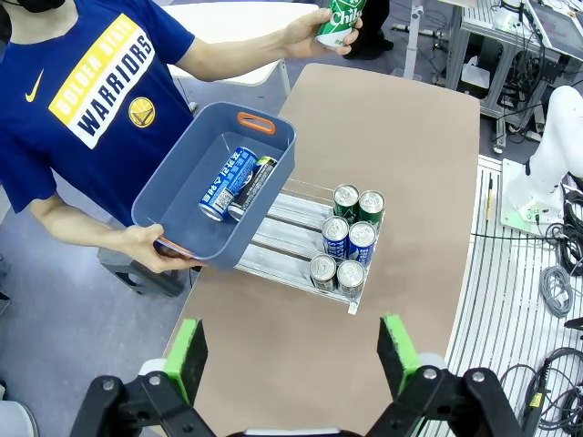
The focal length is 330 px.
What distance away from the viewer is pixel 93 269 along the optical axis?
183.8cm

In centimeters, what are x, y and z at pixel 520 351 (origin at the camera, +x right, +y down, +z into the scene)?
(61.2, 35.1, 68.3)

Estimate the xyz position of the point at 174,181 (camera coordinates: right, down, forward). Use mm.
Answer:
(-222, -74, 585)

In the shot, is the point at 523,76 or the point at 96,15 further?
the point at 523,76

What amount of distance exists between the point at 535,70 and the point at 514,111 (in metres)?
0.39

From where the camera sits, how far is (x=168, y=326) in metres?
1.63

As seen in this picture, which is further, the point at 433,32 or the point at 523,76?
the point at 433,32

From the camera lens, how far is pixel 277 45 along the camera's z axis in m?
0.60

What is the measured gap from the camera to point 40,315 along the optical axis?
173.2 cm

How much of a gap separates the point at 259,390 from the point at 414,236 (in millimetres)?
494

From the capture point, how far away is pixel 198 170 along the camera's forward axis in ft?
2.04

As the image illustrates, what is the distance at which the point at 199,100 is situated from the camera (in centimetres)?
230.3

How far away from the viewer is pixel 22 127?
0.42 meters

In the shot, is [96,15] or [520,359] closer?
[96,15]

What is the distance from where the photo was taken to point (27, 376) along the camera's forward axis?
1529 millimetres

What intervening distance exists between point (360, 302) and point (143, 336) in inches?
56.06

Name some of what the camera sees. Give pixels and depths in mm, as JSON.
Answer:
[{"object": "blue can", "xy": [228, 182], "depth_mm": 549}, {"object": "black can", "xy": [255, 180], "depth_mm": 565}]

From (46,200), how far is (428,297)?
2.766 feet
